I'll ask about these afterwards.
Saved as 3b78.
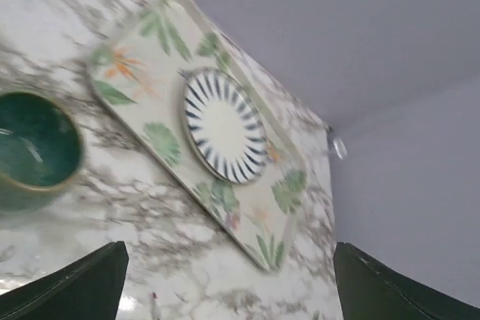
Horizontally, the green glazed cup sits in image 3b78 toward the left.
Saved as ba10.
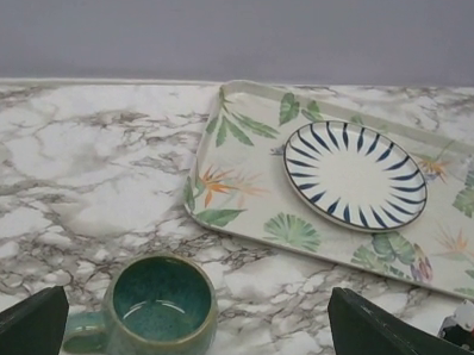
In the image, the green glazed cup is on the left.
